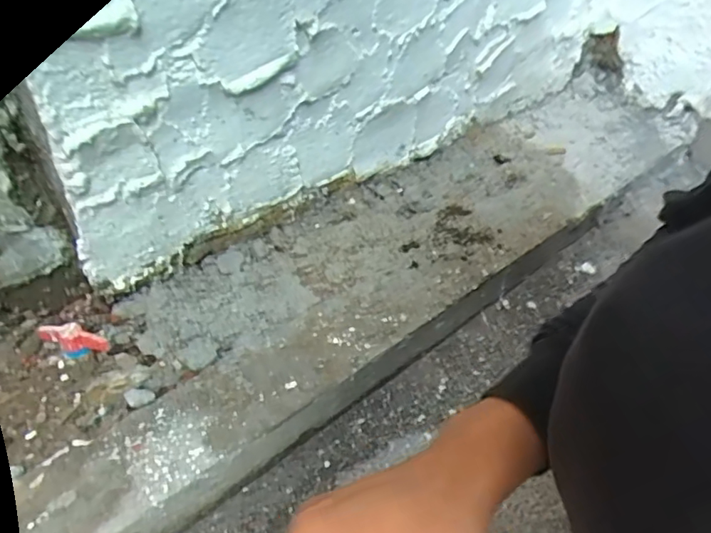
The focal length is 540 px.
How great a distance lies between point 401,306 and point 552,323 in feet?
0.828

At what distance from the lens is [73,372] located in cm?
50.6

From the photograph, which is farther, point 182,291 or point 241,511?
point 182,291

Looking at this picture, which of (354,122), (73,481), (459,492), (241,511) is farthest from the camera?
(354,122)

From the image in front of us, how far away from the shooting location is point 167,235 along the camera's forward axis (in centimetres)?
56.6

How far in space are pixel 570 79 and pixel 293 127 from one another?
2.030ft

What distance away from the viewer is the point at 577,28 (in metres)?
0.914

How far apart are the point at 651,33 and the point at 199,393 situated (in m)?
0.879

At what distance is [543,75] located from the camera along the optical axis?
92.0 cm

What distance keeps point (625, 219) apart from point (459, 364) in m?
0.392

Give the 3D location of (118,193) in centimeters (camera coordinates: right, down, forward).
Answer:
(-22.3, -6.9, 50.5)

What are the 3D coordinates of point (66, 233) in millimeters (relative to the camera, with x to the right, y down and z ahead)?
(-285, -33, 531)

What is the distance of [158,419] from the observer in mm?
467

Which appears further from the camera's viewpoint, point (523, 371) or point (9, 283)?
point (9, 283)

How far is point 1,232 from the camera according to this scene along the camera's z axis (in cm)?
49.0

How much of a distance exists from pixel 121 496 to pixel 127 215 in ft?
0.841

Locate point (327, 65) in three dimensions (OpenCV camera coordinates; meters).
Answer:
(-0.031, -0.224, 0.601)

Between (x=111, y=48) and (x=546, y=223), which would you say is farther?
(x=546, y=223)

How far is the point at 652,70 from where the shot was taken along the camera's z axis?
2.901 ft

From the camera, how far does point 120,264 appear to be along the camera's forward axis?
21.49 inches

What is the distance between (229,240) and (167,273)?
0.079 metres

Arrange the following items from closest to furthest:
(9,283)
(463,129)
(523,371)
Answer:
(523,371)
(9,283)
(463,129)

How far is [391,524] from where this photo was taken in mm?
247
